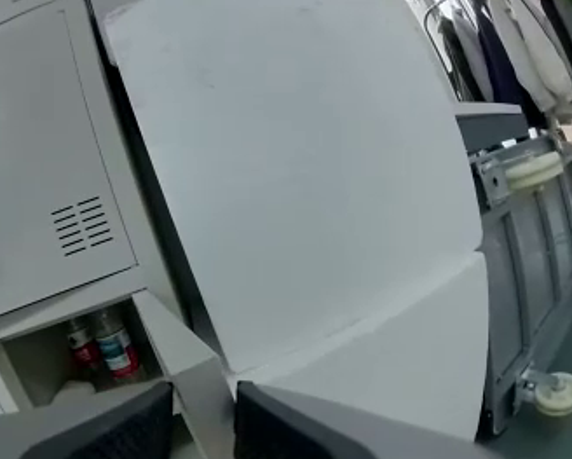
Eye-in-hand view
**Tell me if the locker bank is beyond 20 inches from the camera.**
Nope

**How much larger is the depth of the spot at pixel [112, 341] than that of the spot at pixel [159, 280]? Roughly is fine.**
About 4 inches

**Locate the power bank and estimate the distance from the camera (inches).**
Not in view

